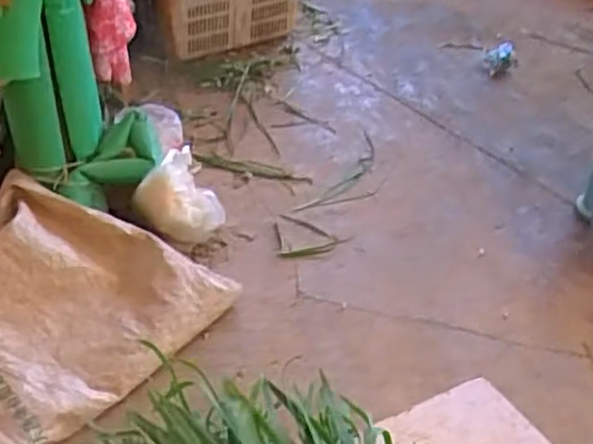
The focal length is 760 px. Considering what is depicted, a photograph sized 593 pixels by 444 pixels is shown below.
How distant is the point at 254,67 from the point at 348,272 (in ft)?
3.025

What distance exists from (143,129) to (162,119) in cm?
18.3

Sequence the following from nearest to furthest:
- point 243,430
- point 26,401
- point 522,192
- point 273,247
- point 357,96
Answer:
point 243,430, point 26,401, point 273,247, point 522,192, point 357,96

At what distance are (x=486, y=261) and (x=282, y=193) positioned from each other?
438 mm

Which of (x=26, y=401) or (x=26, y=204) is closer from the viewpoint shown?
(x=26, y=401)

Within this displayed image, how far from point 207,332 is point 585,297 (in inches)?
25.49

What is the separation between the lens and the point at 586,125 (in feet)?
6.089

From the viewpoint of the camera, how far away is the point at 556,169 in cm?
171.3

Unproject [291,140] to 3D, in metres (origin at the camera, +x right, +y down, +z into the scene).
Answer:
(-0.011, -0.192, 1.767)

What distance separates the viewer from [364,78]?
2107 mm

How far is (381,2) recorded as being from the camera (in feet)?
8.355

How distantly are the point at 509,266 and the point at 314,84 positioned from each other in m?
0.866

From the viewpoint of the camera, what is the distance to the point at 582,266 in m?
1.389

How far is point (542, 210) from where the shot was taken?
1569 millimetres

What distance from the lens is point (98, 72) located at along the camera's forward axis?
1.385 metres

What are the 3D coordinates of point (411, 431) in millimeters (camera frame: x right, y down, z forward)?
(98, 180, 654)

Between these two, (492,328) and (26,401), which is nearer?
(26,401)

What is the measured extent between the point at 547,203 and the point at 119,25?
3.053ft

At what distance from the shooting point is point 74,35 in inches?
48.03

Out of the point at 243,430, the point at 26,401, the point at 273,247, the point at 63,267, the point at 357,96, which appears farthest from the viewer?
the point at 357,96

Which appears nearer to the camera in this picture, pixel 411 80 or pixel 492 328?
pixel 492 328

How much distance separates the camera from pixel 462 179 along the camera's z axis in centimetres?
171.2

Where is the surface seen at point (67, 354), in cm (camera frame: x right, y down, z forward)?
(-33.0, 19.1, 109.5)
